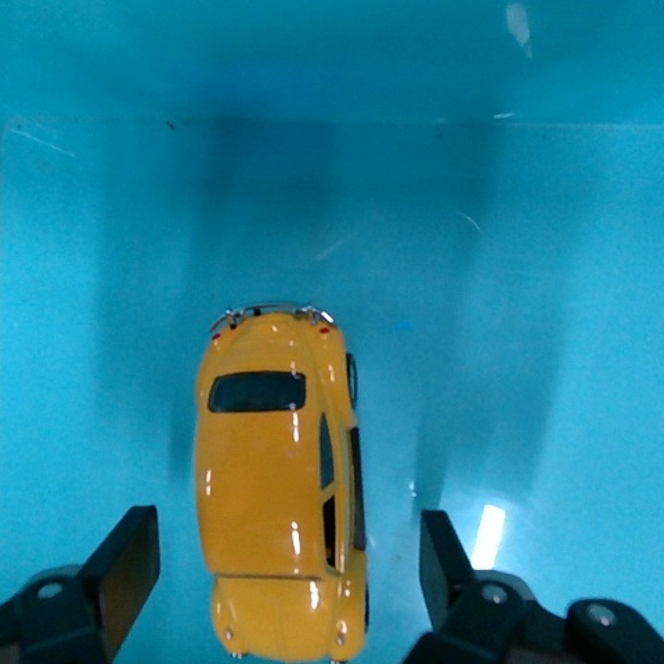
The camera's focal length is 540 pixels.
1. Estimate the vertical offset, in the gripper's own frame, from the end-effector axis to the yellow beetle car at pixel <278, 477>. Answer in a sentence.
You need 0.026 m up.
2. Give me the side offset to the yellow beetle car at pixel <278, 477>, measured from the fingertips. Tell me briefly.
Just about 0.002 m left.
